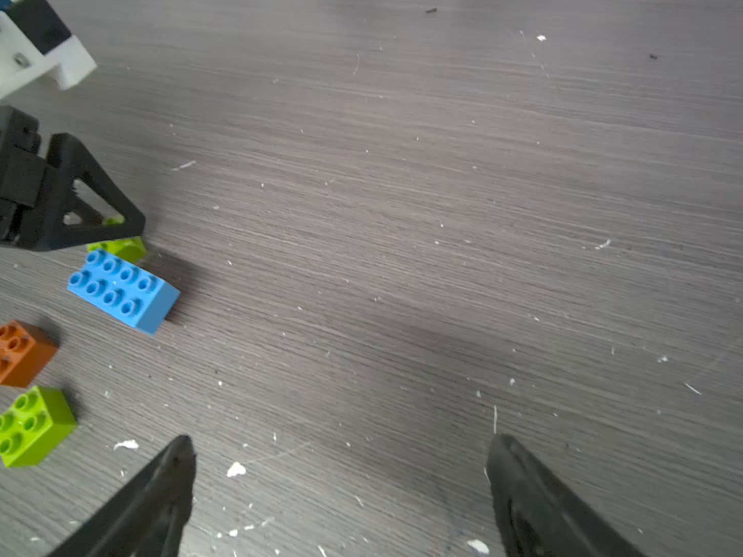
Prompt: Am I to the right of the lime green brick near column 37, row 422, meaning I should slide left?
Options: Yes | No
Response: Yes

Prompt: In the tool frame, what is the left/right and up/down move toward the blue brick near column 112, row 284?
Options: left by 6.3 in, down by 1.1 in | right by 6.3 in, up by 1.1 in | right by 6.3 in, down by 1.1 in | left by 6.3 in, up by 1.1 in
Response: left by 6.3 in, down by 1.1 in

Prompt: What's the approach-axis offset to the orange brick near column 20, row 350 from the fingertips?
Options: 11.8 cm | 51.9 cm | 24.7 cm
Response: 11.8 cm

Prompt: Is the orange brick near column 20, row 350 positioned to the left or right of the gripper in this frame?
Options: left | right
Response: left

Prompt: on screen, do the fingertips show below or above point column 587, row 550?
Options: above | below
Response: above

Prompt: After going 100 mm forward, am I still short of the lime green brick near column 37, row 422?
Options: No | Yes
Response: No

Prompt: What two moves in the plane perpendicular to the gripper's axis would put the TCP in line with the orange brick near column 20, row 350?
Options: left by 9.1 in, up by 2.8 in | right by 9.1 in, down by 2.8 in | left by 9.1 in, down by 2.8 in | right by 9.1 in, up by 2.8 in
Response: left by 9.1 in, down by 2.8 in

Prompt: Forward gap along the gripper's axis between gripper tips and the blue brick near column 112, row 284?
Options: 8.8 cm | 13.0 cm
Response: 13.0 cm

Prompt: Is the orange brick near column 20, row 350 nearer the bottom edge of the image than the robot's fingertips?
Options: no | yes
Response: no

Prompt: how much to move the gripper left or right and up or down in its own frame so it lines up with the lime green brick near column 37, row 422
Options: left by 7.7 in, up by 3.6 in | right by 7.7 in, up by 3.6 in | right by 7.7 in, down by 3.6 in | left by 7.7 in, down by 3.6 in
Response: left by 7.7 in, down by 3.6 in

